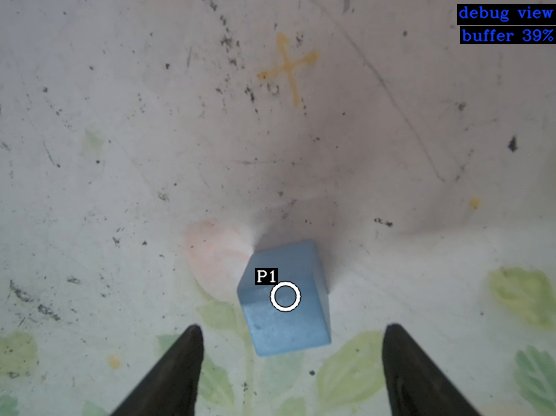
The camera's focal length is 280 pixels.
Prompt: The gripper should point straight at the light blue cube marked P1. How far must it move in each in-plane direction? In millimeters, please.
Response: left 2 / up 4

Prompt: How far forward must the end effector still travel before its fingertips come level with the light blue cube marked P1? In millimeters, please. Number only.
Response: 14

